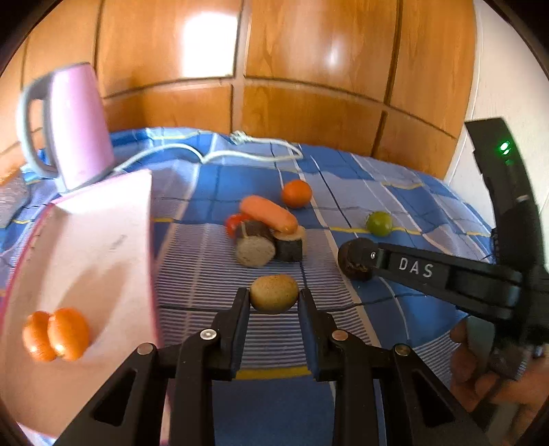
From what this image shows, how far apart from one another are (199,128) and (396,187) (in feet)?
1.531

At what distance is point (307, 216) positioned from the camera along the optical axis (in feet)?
0.856

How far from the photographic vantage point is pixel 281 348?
0.129 m

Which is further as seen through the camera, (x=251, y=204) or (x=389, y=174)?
(x=389, y=174)

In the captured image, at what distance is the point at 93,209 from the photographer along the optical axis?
0.708ft

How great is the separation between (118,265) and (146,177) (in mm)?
138

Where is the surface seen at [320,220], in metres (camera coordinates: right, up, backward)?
(0.060, 0.023, -0.257)

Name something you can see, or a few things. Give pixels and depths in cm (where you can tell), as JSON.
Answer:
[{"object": "tan speckled fruit", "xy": [273, 292], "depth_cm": 11.4}, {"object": "pink tray", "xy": [89, 274]}, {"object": "blue checked cloth", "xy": [395, 309], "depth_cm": 15.5}, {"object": "white cord", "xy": [220, 154]}, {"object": "pink kettle", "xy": [74, 127]}]

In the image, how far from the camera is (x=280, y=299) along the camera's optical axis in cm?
11.3

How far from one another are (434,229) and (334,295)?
242 mm

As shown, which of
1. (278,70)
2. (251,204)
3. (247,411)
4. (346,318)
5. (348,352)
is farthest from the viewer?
(278,70)

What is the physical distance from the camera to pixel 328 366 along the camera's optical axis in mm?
65

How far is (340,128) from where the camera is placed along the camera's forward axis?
0.470m

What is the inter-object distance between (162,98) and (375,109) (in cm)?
53.8

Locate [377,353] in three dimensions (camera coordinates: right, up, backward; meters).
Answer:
(0.043, -0.047, -0.069)

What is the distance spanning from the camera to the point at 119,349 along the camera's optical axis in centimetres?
10.3

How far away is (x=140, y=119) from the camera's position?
38.2 centimetres

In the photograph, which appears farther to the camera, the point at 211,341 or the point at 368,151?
the point at 368,151
